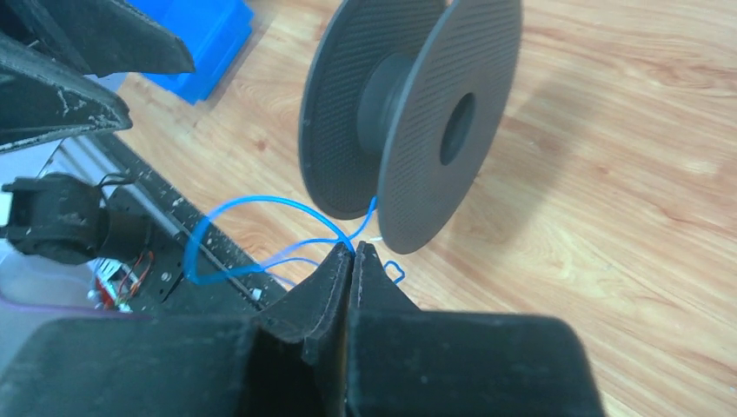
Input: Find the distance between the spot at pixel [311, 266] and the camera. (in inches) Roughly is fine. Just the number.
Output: 16
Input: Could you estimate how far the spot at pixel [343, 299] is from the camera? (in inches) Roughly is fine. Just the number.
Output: 4
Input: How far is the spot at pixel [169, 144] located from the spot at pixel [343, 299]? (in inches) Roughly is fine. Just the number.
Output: 21
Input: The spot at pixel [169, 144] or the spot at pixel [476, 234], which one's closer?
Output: spot at pixel [476, 234]
